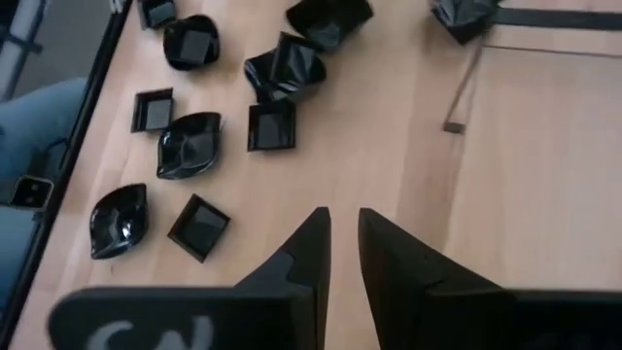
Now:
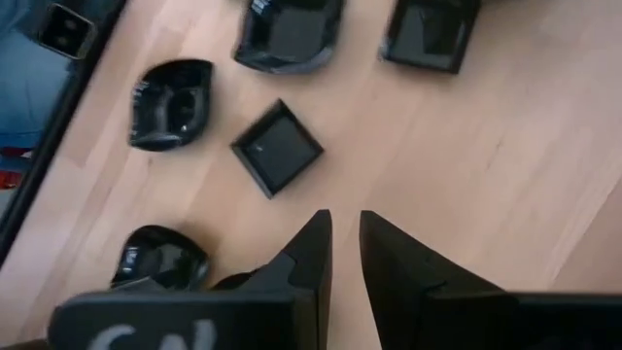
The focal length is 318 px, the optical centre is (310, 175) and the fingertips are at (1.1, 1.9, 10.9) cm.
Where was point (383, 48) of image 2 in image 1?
[249, 143]
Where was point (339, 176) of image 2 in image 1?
[245, 234]
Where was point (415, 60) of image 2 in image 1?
[270, 145]
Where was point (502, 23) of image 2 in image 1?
[313, 110]
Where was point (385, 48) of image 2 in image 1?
[250, 143]
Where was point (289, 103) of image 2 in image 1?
[201, 195]
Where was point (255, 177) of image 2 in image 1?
[189, 251]
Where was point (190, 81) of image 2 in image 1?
[131, 200]
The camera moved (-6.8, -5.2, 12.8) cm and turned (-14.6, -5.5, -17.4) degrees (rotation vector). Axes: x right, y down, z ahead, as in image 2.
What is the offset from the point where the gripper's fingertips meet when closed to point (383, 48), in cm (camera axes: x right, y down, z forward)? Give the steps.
Match in image 1: (249, 143)
Lens distortion: small
Without the rotation = (249, 143) rotated by (14.6, 5.5, 17.4) degrees = (303, 46)
Shift in x = 303 - 383 = -80 px
Pixels from centre = 303 - 310 = -7 px
Depth = (focal length × move right - pixels from centre × move ahead) / shift = (318 × (-6.8) - (-7) × 12.8) / (-80) = (-2162.4 - (-89.6)) / (-80) = -2072.8 / (-80) = 25.9 cm
Right of the camera ≈ 5.9 cm
Down from the camera ≈ -10.5 cm
From the fingertips = (right, down, depth) - fingertips = (5.9, -10.5, 25.9) - (1.1, 1.9, 10.9) = (4.8, -12.4, 15.0) cm
If I closed now, would that point be between the fingertips? no
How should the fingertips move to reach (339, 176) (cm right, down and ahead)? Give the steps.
Match in image 1: (245, 234)
Lens distortion: small
Without the rotation = (245, 234) rotated by (14.6, 5.5, 17.4) degrees = (274, 136)
Shift in x = 274 - 339 = -65 px
Pixels from centre = 274 - 310 = -36 px
Depth = (focal length × move right - pixels from centre × move ahead) / shift = (318 × (-6.8) - (-36) × 12.8) / (-65) = (-2162.4 - (-460.8)) / (-65) = -1701.6 / (-65) = 26.2 cm
Right of the camera = (x - centre x) × depth / focal length = (339 - 310) × 26.2 / 318 = 2.4 cm
Down from the camera = (y - centre y) × depth / focal length = (176 - 175) × 26.2 / 318 = 0.1 cm
From the fingertips = (right, down, depth) - fingertips = (2.4, 0.1, 26.2) - (1.1, 1.9, 10.9) = (1.3, -1.8, 15.3) cm
If I closed now, would that point be between the fingertips? no
